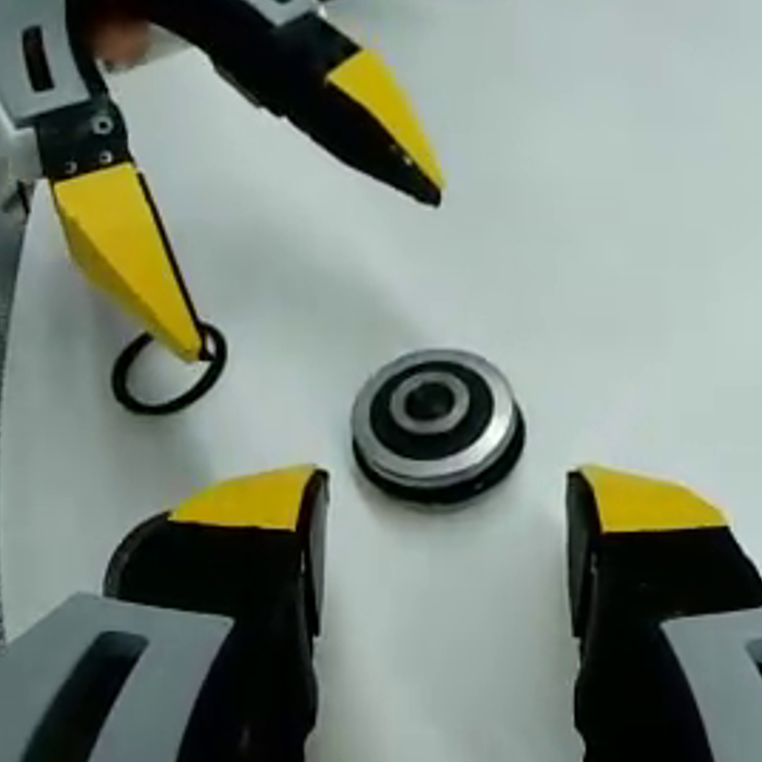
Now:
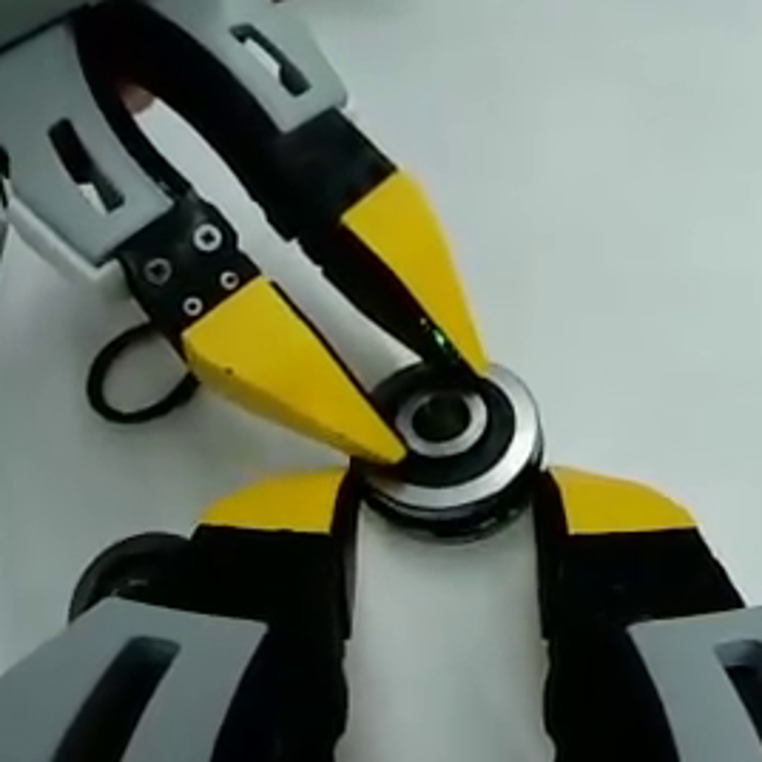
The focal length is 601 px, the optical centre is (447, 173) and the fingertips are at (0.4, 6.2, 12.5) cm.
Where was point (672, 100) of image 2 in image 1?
[660, 115]
